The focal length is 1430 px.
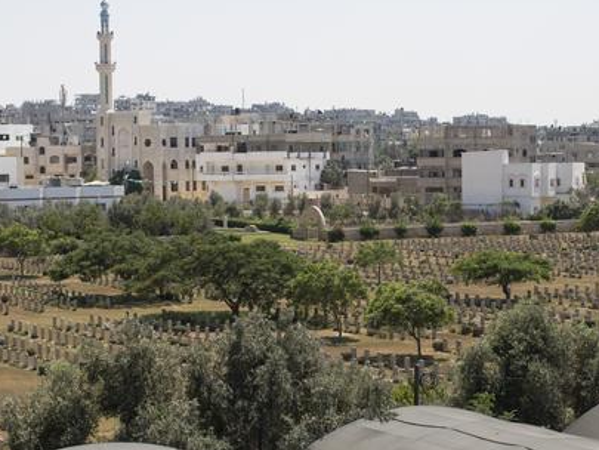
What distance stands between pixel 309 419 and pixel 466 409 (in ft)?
13.9

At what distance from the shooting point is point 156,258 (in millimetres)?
61972

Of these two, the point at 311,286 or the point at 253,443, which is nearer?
the point at 253,443

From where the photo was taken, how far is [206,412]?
81.7ft

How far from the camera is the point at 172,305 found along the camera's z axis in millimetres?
61923

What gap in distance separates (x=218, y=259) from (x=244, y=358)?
29.9 m

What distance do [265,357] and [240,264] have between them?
29917 millimetres

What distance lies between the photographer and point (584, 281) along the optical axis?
68.9m

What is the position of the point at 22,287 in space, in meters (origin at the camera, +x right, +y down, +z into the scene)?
(-13.30, 3.02, 68.55)

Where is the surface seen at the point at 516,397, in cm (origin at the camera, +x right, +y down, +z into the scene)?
(429, 340, 2804)

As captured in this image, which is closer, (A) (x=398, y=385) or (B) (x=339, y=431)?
(B) (x=339, y=431)

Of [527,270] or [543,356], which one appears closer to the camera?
[543,356]

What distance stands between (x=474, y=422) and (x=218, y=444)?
4288 millimetres

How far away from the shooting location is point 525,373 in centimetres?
2797

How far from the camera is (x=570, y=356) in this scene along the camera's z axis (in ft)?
93.3

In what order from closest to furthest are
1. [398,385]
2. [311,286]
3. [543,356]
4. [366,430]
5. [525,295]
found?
[366,430]
[543,356]
[398,385]
[311,286]
[525,295]

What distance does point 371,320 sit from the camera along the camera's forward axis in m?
48.0

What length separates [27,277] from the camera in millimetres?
74627

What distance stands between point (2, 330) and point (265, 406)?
31.3 meters

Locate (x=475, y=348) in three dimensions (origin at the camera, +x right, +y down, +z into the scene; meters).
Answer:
(3.54, 2.49, 28.64)

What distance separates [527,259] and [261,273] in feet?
42.5

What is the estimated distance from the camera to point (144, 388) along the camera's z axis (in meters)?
24.9

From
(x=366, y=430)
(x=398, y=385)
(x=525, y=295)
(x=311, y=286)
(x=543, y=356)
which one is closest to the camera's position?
(x=366, y=430)
